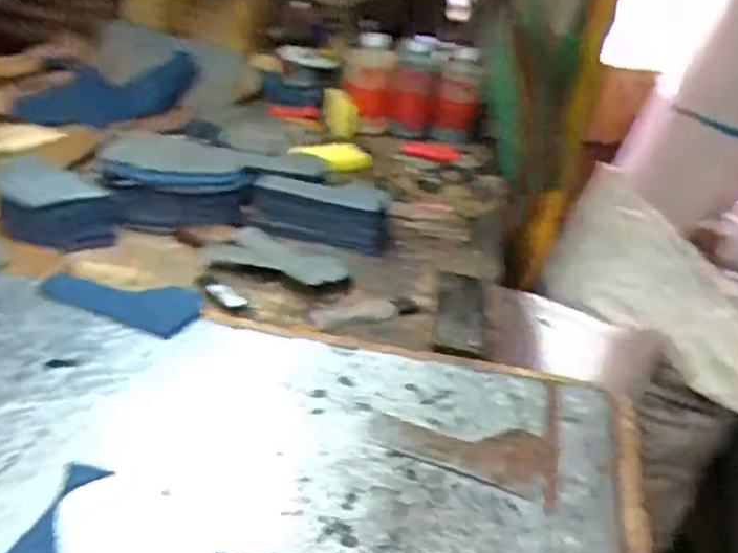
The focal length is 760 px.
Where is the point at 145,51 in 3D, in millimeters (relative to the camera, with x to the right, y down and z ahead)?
(-362, -363, 1220)

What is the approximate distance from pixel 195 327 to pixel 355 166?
1.689ft

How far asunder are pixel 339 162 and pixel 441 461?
654 mm

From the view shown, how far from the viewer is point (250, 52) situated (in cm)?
132.6

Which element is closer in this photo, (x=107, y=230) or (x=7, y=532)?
(x=7, y=532)

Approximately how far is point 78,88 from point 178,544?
0.945 meters

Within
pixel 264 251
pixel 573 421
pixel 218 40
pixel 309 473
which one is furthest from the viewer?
pixel 218 40

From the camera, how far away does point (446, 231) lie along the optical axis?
99.2cm

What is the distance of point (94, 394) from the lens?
587 millimetres

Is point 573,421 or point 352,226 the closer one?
point 573,421

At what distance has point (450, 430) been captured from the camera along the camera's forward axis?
588mm

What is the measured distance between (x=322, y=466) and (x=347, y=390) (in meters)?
0.089

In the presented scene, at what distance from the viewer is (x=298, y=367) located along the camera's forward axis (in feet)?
2.086

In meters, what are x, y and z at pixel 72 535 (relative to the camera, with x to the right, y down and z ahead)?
(-0.185, 0.162, 0.472)

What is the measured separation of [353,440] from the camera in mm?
569

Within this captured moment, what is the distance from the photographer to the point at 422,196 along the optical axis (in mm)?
1100

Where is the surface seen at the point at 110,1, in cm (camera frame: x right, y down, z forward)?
(-46.5, -49.5, 135.7)

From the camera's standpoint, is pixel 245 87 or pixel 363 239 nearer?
pixel 363 239

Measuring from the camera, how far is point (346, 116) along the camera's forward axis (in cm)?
125.6

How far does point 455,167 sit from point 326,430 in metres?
0.688

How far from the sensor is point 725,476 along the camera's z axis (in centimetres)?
173.4

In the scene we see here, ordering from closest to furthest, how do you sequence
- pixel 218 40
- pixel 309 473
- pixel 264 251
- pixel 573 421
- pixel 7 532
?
pixel 7 532, pixel 309 473, pixel 573 421, pixel 264 251, pixel 218 40

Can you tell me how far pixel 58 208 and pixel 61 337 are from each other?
0.218 metres
